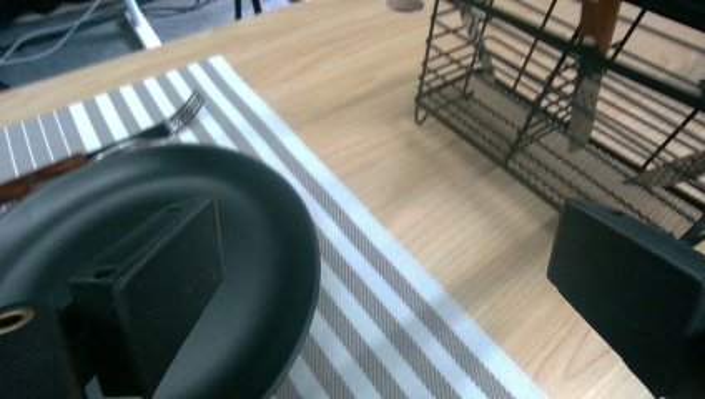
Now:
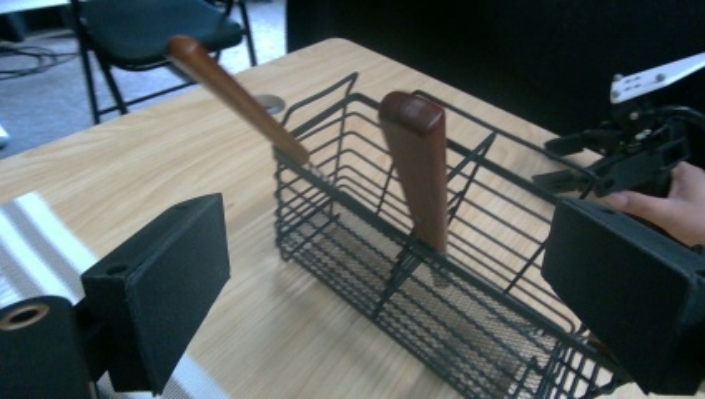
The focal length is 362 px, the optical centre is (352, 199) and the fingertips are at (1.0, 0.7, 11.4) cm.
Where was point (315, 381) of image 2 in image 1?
[441, 212]
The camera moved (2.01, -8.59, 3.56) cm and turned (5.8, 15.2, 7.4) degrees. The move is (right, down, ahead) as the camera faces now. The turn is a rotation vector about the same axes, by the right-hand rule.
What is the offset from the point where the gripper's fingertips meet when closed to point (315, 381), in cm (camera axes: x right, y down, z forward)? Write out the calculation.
Match in image 1: (441, 212)
Lens distortion: small
Corrected for the turn = (441, 212) rotated by (-5.8, -15.2, -7.4) degrees = (347, 243)
Shift in y = 243 − 381 = -138 px
Pixels from centre = 243 − 199 = 44 px
Depth = (focal length × move down − pixels from centre × move ahead) ÷ shift = (362 × (-8.59) − 44 × 3.56) ÷ (-138) = (-3109.58 − 156.64) ÷ (-138) = -3266.22 ÷ (-138) = 23.7 cm
Right of the camera = (x − centre x) × depth ÷ focal length = (315 − 352) × 23.7 ÷ 362 = -2.4 cm
Down from the camera = (y − centre y) × depth ÷ focal length = (381 − 199) × 23.7 ÷ 362 = 11.9 cm
From the fingertips = (right, down, depth) − fingertips = (-2.4, 11.9, 23.7) − (1.0, 0.7, 11.4) = (-3.4, 11.2, 12.3) cm
Would the fingertips close on that exact spot? no
